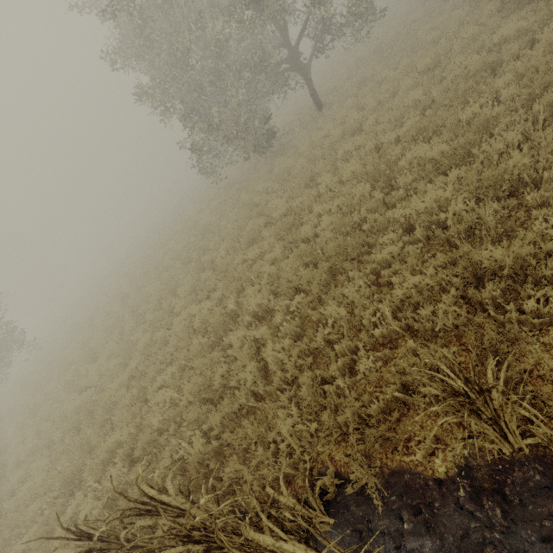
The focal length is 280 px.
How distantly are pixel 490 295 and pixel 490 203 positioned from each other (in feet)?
5.73

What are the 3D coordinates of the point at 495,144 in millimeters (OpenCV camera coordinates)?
(3809, -2292, 4809)

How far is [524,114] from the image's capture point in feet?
17.0

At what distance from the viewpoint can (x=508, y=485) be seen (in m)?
2.57

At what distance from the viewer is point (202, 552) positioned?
2.45 metres

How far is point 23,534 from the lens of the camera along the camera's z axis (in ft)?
22.2

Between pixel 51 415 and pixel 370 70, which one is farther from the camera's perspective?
pixel 370 70

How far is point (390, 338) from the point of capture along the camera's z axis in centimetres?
429

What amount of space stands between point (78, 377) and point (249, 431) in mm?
12821

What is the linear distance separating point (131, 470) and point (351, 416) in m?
5.33

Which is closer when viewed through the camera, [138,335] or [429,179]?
[429,179]

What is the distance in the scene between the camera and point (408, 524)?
2848mm

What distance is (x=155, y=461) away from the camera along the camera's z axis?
5457mm

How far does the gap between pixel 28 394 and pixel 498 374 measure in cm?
2174

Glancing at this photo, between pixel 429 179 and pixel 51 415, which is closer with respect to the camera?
pixel 429 179

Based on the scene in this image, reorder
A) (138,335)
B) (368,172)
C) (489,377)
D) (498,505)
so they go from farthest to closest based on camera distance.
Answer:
(138,335) → (368,172) → (498,505) → (489,377)

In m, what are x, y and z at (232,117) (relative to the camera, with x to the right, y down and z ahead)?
(-2.49, -8.86, 15.45)

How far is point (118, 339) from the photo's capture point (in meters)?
13.0

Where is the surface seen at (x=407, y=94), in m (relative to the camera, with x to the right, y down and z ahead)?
(4.52, -6.29, 9.55)

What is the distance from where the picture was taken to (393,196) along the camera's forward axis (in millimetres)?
6383

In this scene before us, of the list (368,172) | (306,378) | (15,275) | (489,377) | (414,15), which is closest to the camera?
(489,377)

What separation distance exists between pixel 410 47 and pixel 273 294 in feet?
46.9
